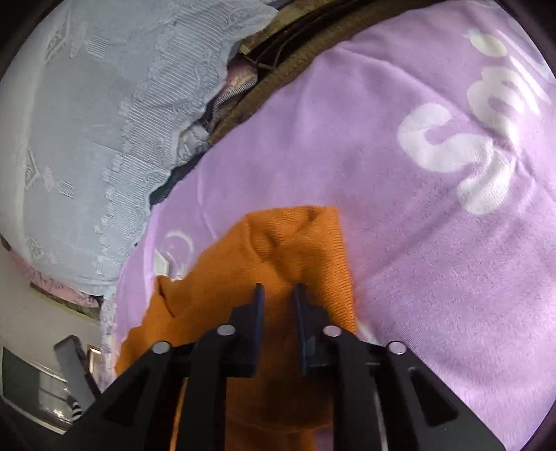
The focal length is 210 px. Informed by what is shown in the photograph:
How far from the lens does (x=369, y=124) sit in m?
0.109

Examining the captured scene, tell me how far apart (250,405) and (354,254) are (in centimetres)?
10.7

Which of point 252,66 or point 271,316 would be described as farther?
point 252,66

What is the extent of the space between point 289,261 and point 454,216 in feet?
0.281

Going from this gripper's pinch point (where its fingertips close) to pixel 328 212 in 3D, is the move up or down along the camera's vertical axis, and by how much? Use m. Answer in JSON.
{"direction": "up", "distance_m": 0.049}

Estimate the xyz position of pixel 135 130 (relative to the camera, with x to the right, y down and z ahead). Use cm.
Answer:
(-32.4, -23.6, 35.7)

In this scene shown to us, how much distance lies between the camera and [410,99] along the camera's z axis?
3.54 inches

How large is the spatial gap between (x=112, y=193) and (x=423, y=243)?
67.5 cm

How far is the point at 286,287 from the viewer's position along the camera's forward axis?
0.371ft

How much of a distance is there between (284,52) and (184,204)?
1.060ft

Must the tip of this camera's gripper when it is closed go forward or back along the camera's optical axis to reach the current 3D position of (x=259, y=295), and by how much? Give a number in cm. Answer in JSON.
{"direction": "back", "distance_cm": 2.4}

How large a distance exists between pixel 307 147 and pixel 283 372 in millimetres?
142

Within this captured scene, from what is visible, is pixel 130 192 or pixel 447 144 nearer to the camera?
pixel 447 144

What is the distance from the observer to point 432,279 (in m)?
0.067

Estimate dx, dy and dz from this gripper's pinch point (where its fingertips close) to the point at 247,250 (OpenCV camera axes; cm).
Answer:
(-2.2, -2.6, 1.2)

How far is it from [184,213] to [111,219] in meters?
0.469

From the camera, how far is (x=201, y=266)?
174mm

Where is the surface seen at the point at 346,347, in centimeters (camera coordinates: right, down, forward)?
(2.4, 4.0, 6.7)

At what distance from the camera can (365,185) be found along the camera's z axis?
0.345ft

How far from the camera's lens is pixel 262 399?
96mm

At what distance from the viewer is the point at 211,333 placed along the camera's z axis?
0.076 m

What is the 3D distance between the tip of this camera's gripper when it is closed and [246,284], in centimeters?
2.2

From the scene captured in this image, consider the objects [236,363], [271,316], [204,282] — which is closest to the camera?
[236,363]

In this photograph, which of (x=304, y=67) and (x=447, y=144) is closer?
(x=447, y=144)

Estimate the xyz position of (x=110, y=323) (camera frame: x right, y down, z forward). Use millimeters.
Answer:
(-734, 384, 649)

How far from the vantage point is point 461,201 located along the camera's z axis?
66mm

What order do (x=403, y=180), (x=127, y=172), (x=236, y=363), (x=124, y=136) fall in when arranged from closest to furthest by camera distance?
(x=236, y=363) < (x=403, y=180) < (x=124, y=136) < (x=127, y=172)
